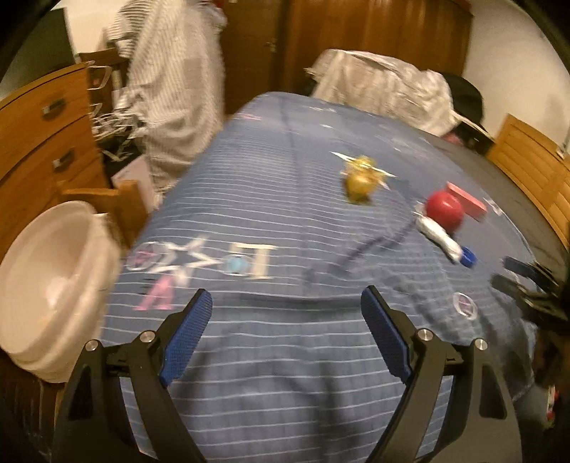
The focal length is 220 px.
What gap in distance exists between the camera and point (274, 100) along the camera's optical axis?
31.60 inches

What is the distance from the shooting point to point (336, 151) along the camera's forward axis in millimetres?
453

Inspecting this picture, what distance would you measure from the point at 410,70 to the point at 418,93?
29.0 centimetres

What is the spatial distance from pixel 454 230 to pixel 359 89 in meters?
1.363

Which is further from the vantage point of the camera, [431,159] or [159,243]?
[431,159]

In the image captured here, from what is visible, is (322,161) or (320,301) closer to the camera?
(320,301)

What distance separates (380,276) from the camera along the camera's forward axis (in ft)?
0.703

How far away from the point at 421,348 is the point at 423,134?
1.340 metres

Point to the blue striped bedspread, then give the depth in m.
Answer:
(285, 356), 0.139 m

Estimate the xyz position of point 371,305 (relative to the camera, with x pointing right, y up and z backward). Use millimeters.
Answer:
(40, -33, -96)

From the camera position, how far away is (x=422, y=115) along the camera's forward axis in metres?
1.189

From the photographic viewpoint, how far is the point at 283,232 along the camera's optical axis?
0.239 metres

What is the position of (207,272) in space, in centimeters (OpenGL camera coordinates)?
(-7.0, -3.1, -17.9)

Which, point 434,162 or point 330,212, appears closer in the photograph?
point 330,212

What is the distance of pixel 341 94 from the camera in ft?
3.921

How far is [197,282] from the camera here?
0.557 feet

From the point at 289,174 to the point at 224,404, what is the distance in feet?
1.040

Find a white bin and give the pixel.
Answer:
[49,285]

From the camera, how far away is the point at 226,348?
136 millimetres
